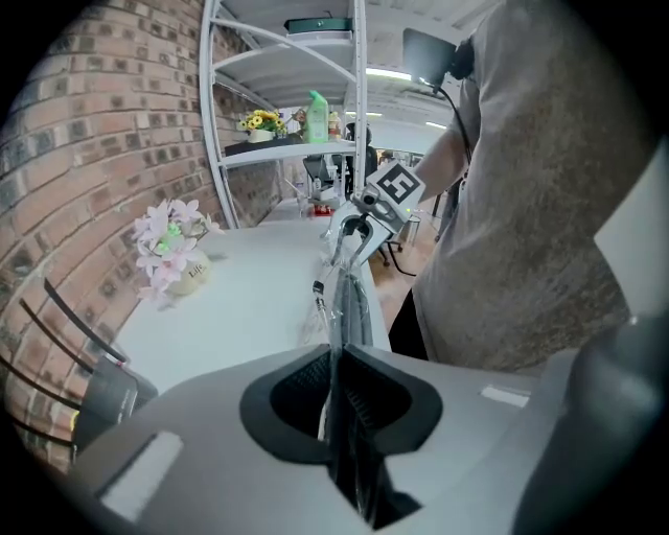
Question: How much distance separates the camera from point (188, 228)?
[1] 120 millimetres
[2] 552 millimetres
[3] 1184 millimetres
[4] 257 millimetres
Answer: 4

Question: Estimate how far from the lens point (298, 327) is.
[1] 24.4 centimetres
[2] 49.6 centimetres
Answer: 1

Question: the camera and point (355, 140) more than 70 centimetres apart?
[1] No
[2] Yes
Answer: 1

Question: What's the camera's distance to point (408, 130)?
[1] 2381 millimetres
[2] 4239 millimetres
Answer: 1

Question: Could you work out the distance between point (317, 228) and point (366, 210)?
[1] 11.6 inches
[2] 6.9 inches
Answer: 1

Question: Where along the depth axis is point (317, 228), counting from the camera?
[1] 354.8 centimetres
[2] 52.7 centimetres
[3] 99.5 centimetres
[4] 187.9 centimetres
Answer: 2

